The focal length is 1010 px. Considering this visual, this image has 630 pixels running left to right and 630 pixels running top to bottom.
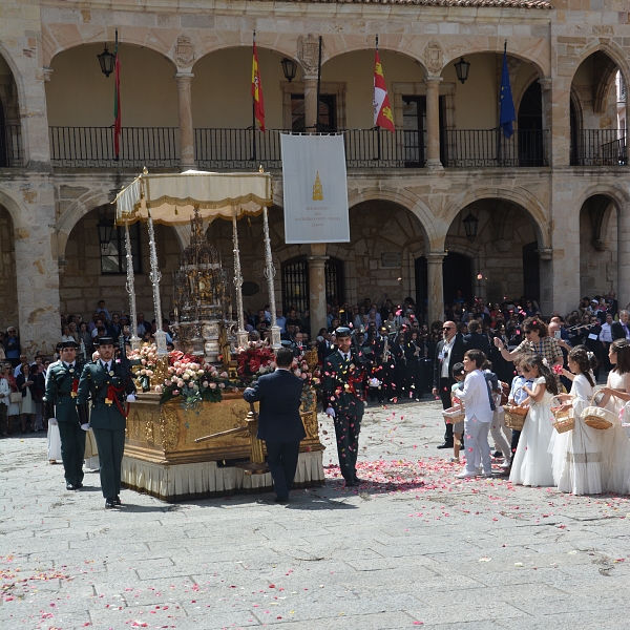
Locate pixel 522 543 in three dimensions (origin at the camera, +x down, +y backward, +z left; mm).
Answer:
(1622, -7164, -1473)

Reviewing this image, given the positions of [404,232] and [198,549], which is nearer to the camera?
[198,549]

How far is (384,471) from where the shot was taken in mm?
10750

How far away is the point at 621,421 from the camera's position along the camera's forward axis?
8.84m

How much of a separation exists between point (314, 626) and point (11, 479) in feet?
22.3

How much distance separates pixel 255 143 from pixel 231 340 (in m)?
12.6

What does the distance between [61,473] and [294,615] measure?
6.65 metres

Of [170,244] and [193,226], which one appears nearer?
[193,226]

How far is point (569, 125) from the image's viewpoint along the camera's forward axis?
932 inches

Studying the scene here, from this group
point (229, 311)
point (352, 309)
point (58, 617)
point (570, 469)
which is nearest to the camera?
point (58, 617)

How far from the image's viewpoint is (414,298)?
2547cm

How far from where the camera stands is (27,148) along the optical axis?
1980cm

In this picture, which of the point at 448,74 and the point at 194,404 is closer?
the point at 194,404

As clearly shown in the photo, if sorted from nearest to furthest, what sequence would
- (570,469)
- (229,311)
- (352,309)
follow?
(570,469) → (229,311) → (352,309)

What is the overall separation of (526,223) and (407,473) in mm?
16597

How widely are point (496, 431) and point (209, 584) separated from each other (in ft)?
16.8

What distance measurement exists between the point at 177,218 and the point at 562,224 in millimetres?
12622

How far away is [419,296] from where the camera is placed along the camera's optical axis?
25594mm

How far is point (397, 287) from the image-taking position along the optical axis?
997 inches

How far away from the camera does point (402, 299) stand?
25.3 m

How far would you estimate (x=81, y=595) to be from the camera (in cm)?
625

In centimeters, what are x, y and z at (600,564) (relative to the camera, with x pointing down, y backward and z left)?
(160, -649, -183)

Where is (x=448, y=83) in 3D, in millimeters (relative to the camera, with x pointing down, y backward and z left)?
(-5709, -24875, -3301)
